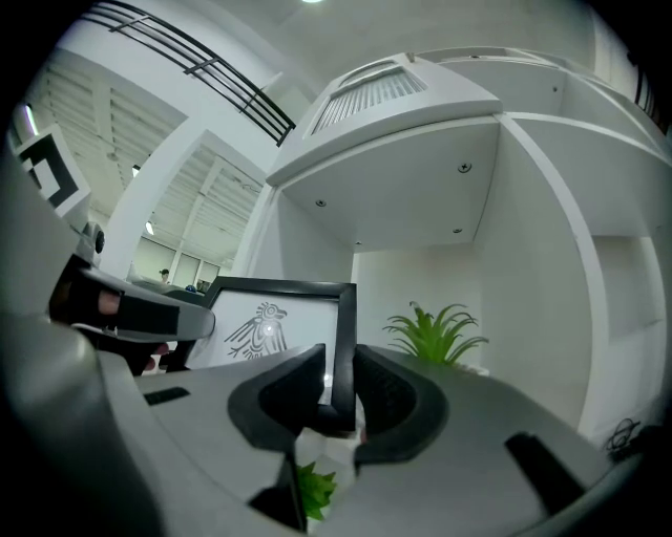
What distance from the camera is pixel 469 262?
11.31 inches

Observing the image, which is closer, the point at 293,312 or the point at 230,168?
the point at 293,312

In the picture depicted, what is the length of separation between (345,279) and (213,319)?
0.830 feet

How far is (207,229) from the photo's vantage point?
294.3cm

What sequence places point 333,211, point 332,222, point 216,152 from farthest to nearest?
1. point 216,152
2. point 332,222
3. point 333,211

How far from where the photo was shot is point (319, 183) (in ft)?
0.603

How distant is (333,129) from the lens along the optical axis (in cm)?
15.7

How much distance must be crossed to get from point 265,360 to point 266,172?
1899 millimetres

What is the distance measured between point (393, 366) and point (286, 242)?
186 millimetres

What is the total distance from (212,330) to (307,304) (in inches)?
3.82

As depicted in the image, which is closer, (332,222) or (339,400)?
(339,400)

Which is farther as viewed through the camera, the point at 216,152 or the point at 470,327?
the point at 216,152

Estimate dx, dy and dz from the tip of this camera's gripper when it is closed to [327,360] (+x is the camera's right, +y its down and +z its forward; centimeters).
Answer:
(-0.3, 1.9, 0.7)

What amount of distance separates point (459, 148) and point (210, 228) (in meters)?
4.180

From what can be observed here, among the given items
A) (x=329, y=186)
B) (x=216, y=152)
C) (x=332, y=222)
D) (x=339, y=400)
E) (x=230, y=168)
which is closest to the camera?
(x=339, y=400)

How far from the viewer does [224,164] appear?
1411 mm

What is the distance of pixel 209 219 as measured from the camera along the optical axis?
2.640 m

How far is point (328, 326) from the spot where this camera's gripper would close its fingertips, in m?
0.019

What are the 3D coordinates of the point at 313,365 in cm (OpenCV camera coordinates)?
(-1.6, 6.2, 9.1)

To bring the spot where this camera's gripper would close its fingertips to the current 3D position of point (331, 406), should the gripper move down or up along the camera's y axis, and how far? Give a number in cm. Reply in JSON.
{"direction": "down", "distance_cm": 4.8}

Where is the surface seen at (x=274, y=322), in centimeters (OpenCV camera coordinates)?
(-5.5, 4.7, 12.6)

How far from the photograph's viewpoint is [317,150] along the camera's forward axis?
159mm

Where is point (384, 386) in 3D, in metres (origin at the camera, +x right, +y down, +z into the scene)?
(0.025, 0.064, 0.072)

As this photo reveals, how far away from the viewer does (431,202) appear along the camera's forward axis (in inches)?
7.19

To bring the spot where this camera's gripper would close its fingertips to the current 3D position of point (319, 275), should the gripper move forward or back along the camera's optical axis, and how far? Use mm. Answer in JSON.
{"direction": "forward", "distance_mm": 155}

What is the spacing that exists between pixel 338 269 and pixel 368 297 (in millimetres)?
137

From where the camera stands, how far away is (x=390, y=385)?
0.223ft
